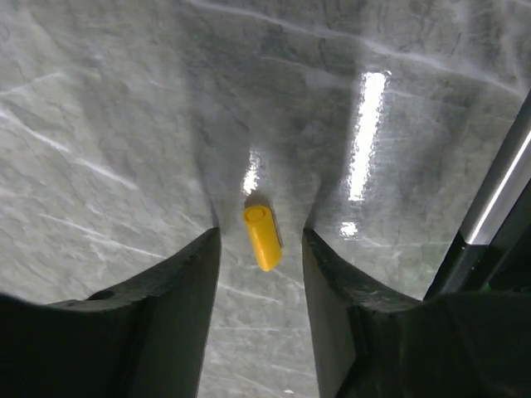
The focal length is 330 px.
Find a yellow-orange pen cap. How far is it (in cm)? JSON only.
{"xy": [260, 228], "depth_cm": 13.8}
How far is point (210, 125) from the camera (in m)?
0.116
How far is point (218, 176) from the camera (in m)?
0.131
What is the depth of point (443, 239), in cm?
14.3
